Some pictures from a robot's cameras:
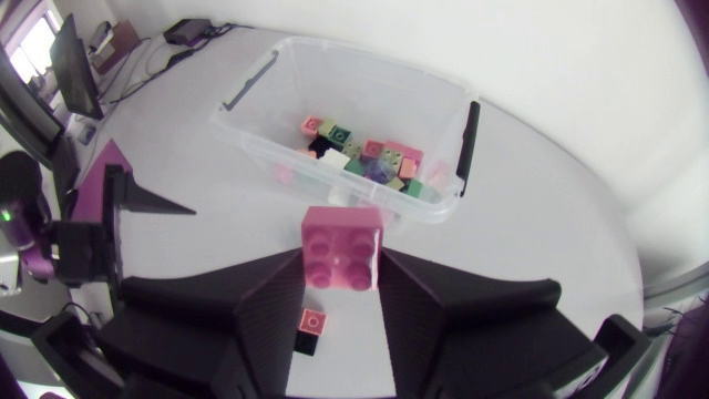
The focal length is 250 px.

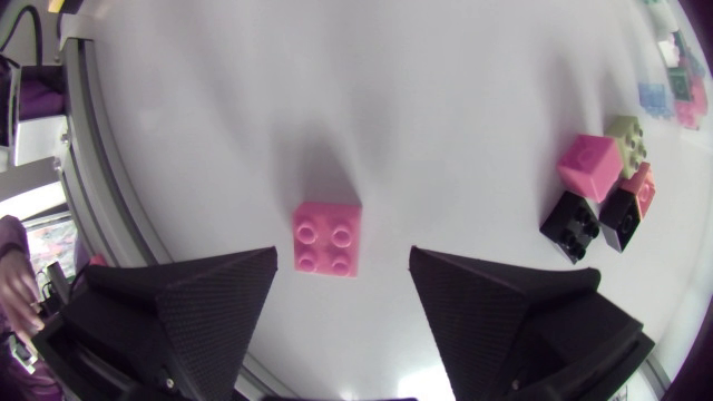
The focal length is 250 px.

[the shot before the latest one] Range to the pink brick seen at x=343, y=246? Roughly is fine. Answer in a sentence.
The pink brick seen at x=343, y=246 sits about 94 mm away.

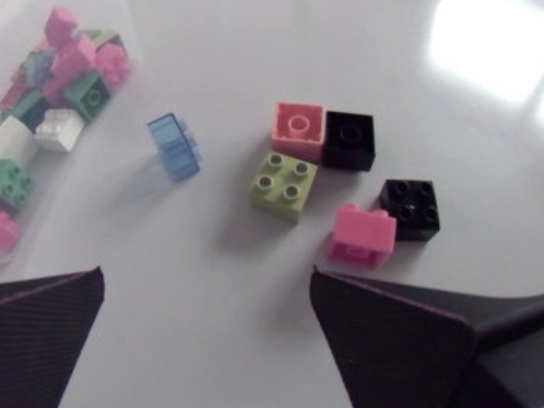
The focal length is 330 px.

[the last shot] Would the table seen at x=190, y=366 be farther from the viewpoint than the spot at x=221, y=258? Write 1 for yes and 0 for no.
0

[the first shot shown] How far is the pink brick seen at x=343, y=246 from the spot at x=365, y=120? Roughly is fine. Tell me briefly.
About 327 mm apart.

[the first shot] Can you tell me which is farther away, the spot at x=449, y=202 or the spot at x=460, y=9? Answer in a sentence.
I'd go with the spot at x=460, y=9.

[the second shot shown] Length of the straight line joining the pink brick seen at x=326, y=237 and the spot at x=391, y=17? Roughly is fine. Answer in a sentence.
The distance is about 113 mm.

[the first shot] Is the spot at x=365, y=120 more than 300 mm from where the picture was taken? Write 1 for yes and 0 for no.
1

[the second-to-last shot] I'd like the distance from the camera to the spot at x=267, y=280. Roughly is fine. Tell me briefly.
Roughly 100 mm from the viewpoint.

